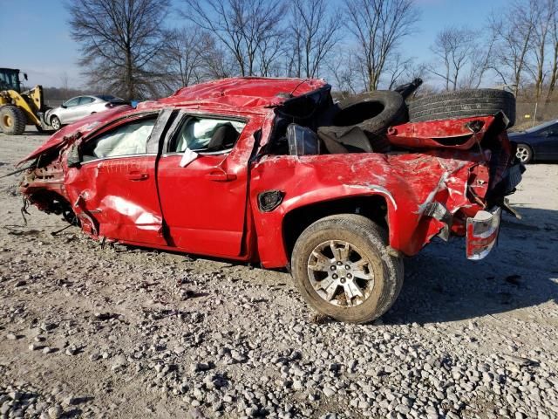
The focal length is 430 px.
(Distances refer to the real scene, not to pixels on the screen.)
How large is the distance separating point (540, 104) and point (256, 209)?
2589cm

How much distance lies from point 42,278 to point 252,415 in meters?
2.64

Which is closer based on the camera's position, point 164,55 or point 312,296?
point 312,296

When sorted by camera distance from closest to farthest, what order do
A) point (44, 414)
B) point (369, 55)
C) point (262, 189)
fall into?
point (44, 414), point (262, 189), point (369, 55)

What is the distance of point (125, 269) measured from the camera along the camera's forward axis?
412cm

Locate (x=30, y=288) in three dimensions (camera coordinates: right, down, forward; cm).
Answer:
(-212, 67, 363)

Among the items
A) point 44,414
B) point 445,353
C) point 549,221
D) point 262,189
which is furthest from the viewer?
point 549,221

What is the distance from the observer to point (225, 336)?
2922 millimetres

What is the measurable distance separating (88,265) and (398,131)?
10.4ft

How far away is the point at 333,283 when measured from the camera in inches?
121

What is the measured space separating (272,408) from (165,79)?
39.7m

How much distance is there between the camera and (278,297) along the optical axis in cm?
357

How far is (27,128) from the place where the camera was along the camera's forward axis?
21875 mm

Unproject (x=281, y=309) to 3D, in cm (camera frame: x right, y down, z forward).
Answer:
(2, 79, 335)

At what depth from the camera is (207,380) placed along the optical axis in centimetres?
242

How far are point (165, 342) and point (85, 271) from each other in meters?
1.68

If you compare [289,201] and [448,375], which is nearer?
[448,375]

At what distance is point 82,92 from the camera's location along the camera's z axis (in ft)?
142

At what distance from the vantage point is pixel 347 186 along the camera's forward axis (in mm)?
2943

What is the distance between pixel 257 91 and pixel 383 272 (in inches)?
77.8

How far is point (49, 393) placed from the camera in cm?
231

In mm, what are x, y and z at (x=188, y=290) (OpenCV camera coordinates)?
(-772, 690, 3641)

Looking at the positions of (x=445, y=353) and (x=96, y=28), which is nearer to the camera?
(x=445, y=353)
